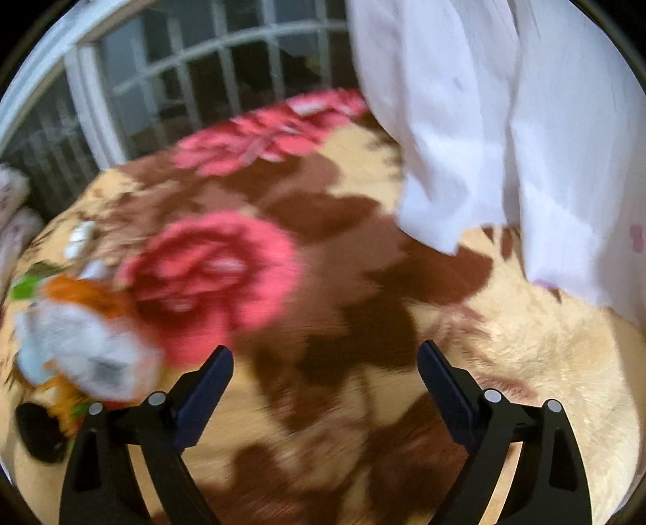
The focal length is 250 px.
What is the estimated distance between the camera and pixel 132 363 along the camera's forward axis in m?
0.150

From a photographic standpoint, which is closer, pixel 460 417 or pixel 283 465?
pixel 460 417

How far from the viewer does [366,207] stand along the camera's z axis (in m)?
0.231

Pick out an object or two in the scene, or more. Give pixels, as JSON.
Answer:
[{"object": "blanket", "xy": [545, 343]}]

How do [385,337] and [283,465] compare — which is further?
[385,337]

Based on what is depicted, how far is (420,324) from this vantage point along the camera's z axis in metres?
0.159

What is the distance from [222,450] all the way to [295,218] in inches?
7.81

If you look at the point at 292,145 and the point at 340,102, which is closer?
the point at 292,145

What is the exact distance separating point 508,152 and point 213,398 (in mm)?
313

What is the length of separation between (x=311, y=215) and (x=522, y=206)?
0.696 feet

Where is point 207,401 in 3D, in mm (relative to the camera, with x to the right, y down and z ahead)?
(-46, 47, 80)

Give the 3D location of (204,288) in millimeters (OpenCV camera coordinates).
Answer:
(-99, 7, 187)

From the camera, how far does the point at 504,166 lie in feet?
0.618

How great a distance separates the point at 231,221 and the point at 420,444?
24.4 cm

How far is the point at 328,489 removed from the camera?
0.299 ft

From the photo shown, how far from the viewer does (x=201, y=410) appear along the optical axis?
75 millimetres

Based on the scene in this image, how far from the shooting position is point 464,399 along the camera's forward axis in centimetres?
6.8

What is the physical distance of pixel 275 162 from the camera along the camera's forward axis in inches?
11.54
